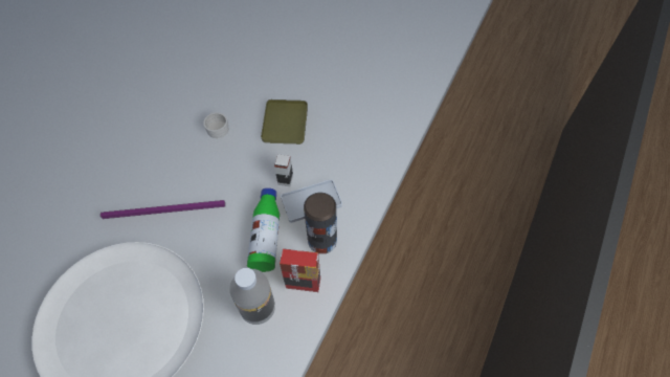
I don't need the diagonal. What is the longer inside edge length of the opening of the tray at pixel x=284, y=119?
~4.1 inches
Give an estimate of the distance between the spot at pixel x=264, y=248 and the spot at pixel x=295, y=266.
~4.0 inches
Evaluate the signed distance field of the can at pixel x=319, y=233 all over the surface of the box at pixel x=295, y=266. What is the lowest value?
~1.7 inches
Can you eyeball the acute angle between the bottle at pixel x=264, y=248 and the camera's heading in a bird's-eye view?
~3 degrees
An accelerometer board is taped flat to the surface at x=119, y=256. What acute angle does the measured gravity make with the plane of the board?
~67 degrees
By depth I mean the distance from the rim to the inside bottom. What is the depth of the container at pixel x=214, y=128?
~0.9 inches
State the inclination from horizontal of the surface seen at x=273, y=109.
~1 degree
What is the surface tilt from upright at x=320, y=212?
~88 degrees
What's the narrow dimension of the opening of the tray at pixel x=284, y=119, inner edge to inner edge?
~3.3 inches
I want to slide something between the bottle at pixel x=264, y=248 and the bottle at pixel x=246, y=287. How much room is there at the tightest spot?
~1.3 inches
